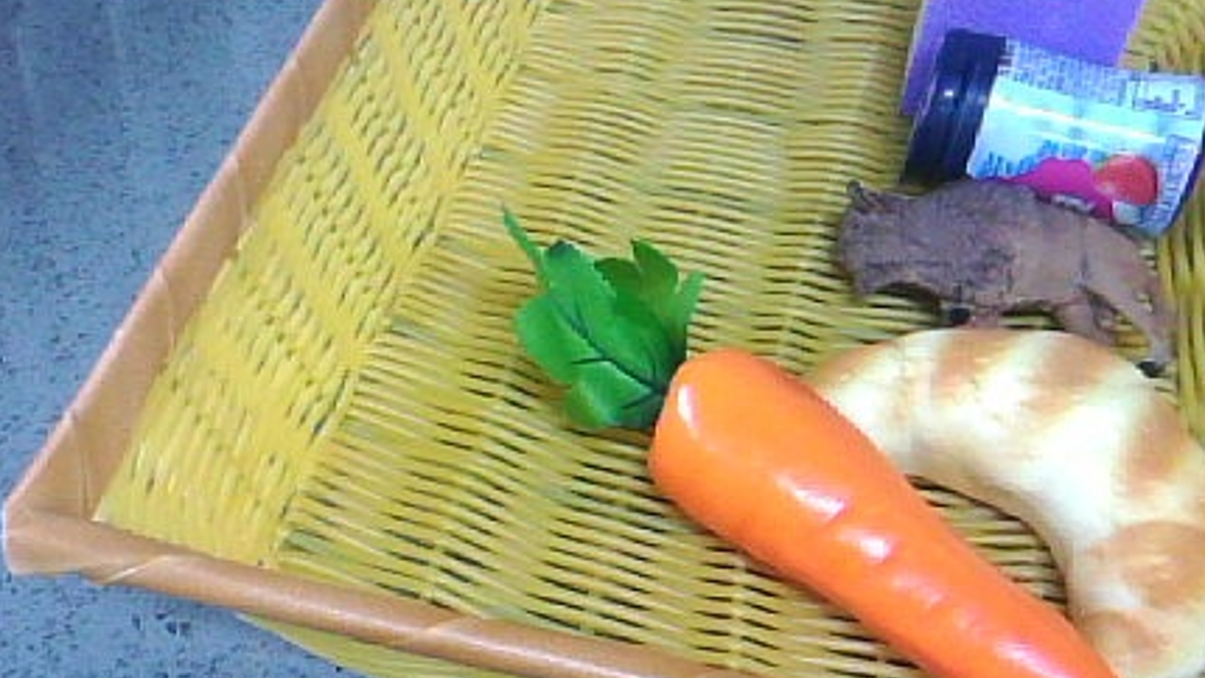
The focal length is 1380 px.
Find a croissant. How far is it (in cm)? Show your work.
Pixel: (1074, 480)
Opposite edges: (1017, 516), (1150, 376)
Span in the image = √((1150 − 1017)² + (516 − 376)²) = 193 px
Real span ≈ 4.7 cm
Distance from the camera = focal length × real span ÷ span in the image = 1380 × 4.7 ÷ 193 = 33.6 cm
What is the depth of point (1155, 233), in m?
0.403
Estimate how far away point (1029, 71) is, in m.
0.402
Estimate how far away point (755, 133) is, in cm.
44.5
